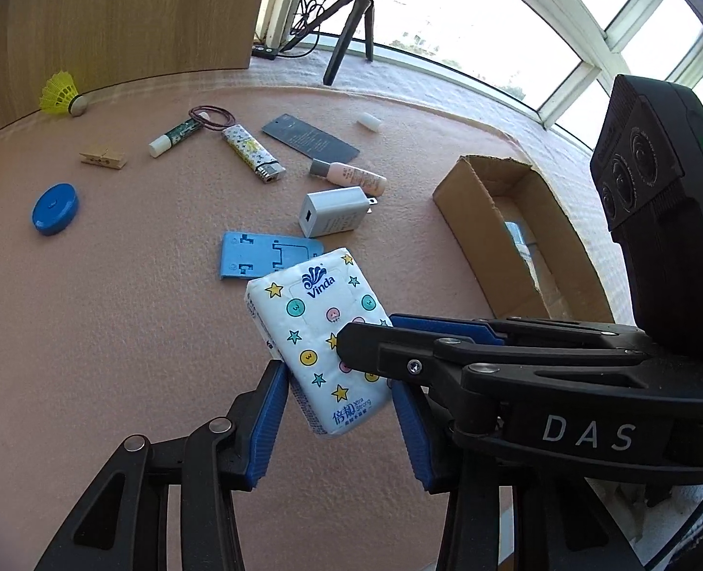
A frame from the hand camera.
Q1. camera to pixel (x=513, y=266) distance pls
(in centimeters) Just the number.
A1. 24

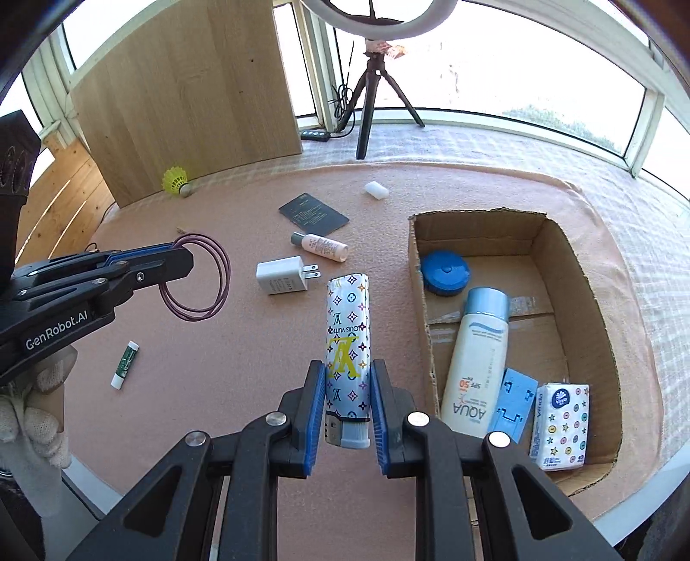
Q2. camera to pixel (x=478, y=435) distance pls
(in centimeters) Just the number.
A2. 17

